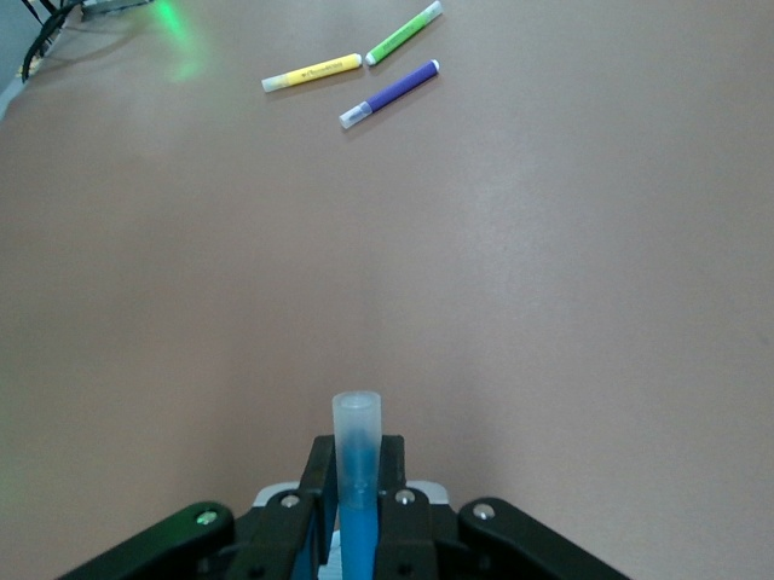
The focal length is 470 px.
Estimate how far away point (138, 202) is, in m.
0.546
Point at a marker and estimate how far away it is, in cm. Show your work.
Pixel: (428, 69)
Opposite edges: (341, 123), (438, 64)
Span in pixels = sqrt((438 - 341)**2 + (123 - 64)**2) = 114 px
Physical span ~ 13.3 cm
Depth = focal length * physical span / span in pixels = 470 * 13.3 / 114 = 54.8 cm
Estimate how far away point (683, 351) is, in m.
0.306
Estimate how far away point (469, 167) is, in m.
0.446
